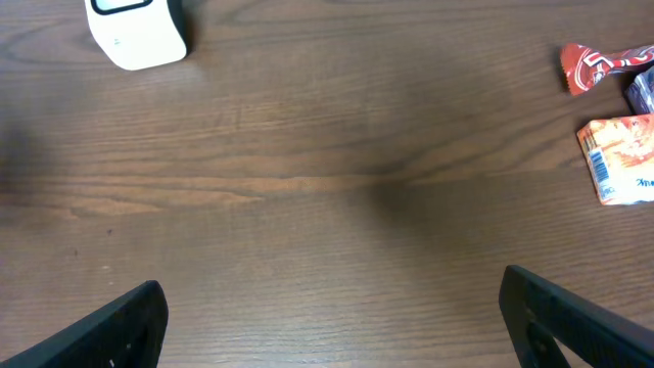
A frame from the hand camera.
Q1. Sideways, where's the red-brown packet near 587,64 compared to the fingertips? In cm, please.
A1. Roughly 24.2 centimetres right.

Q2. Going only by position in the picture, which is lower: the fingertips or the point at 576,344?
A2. The point at 576,344 is lower in the picture.

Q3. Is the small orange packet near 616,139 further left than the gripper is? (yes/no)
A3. no

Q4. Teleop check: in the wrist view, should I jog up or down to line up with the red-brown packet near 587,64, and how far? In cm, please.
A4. Jog 4.4 centimetres up.

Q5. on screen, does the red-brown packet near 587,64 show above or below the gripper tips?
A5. The red-brown packet near 587,64 appears above the gripper tips in the photo.

